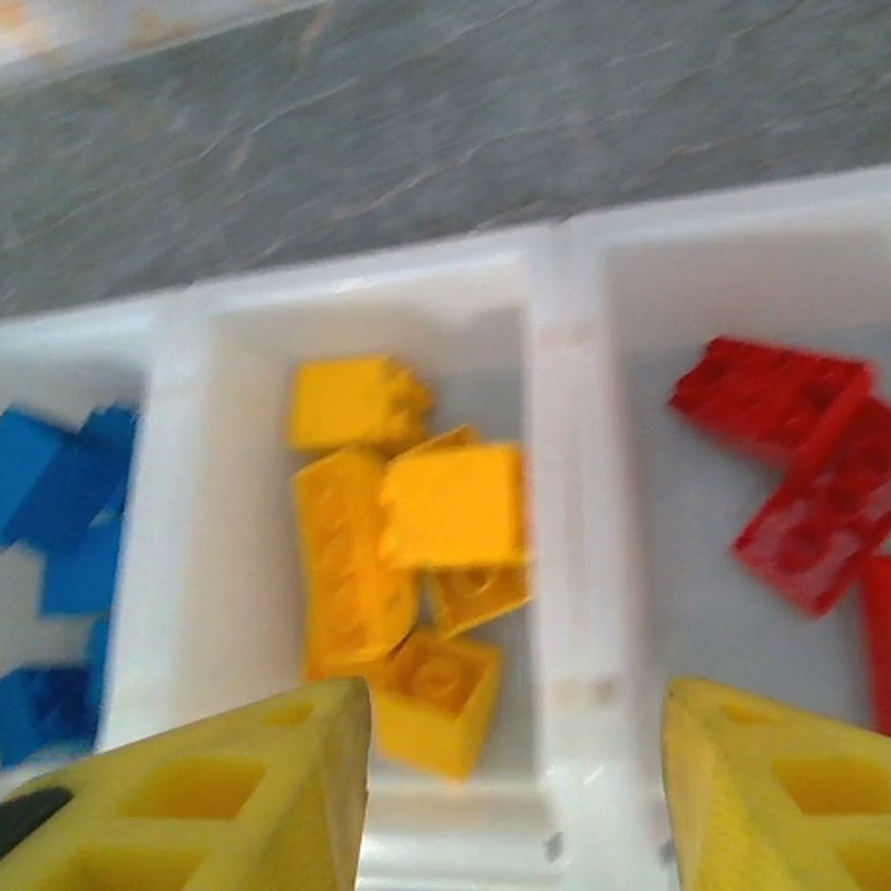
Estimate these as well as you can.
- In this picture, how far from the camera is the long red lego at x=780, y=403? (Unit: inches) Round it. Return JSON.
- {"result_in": 8}
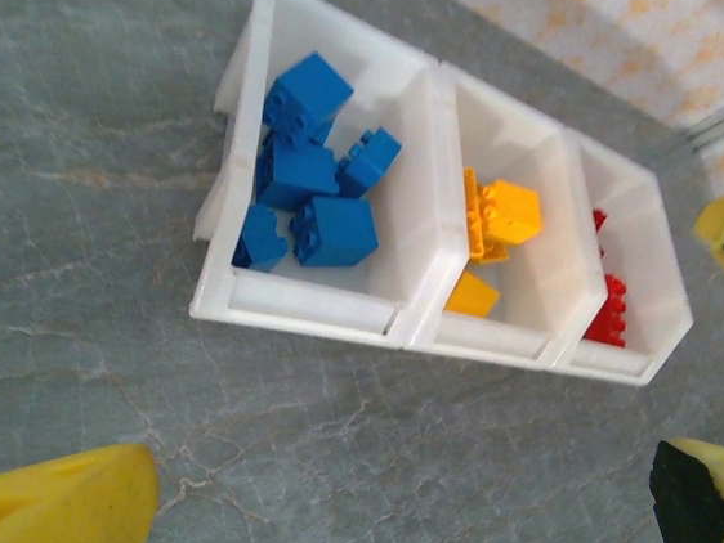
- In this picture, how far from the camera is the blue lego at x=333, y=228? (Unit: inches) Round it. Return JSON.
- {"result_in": 11}
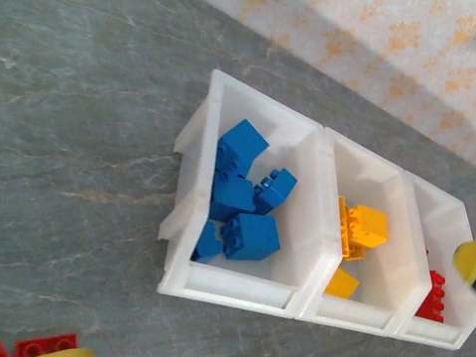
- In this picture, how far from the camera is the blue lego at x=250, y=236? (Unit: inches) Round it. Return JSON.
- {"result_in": 13}
